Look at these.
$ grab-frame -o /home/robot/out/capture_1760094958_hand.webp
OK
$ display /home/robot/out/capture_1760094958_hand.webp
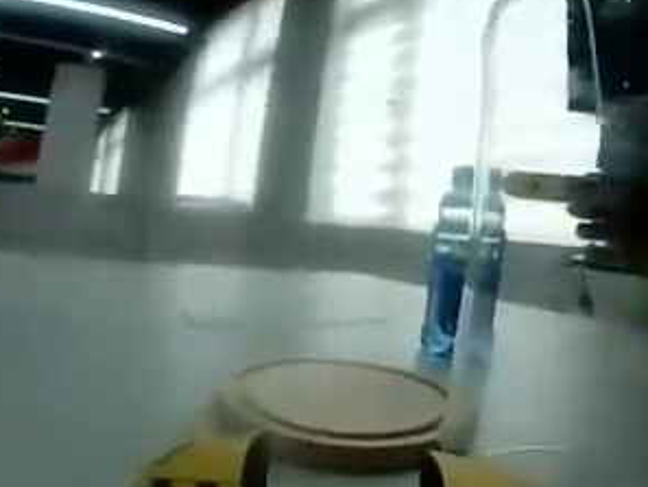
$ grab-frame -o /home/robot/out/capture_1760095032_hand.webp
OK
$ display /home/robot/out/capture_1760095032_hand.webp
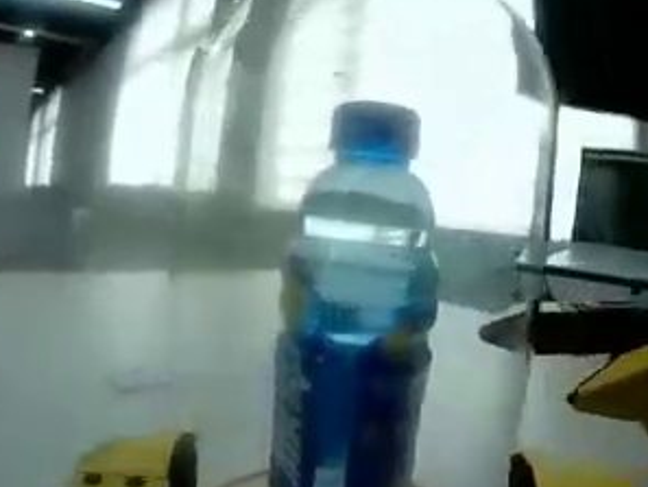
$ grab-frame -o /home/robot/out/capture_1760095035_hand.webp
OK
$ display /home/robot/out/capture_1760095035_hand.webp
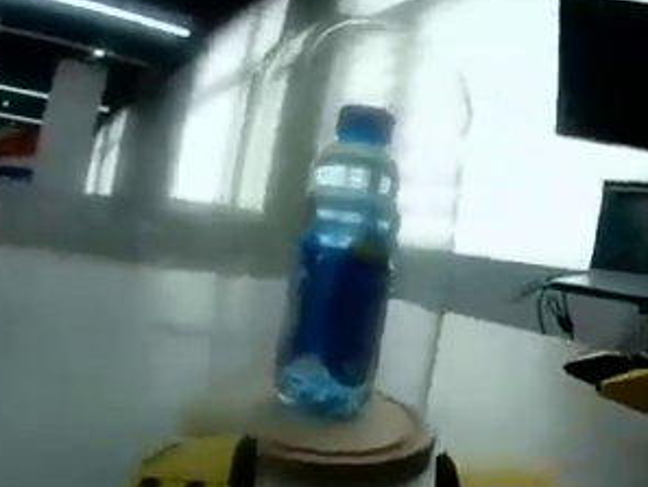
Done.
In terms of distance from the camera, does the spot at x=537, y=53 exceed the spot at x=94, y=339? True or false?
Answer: True.
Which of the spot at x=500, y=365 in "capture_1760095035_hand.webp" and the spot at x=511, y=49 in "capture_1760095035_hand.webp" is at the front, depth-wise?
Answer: The spot at x=500, y=365 in "capture_1760095035_hand.webp".
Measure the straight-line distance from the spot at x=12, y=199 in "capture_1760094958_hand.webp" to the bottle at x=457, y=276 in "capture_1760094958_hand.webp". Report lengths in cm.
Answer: 103.9 centimetres.
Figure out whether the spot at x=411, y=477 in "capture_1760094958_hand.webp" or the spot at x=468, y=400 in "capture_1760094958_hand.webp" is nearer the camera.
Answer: The spot at x=411, y=477 in "capture_1760094958_hand.webp".
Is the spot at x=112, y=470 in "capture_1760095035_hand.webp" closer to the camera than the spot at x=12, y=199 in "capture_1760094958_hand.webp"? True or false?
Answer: True.
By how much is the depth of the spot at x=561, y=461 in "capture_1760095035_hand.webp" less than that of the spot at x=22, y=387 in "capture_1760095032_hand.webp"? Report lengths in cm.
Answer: 6.7 centimetres.
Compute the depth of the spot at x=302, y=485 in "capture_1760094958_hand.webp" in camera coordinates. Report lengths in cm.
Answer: 21.1 centimetres.
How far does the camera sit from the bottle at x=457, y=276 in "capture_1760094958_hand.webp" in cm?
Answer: 48.3 centimetres.
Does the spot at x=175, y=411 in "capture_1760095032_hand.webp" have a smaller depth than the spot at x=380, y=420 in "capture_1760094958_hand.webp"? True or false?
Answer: False.
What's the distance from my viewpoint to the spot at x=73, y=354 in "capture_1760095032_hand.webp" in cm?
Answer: 46.6 centimetres.
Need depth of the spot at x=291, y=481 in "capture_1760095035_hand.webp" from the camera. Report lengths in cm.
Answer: 23.4 centimetres.
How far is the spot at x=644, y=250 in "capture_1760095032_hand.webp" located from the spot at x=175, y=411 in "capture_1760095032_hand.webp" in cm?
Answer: 95.8 centimetres.
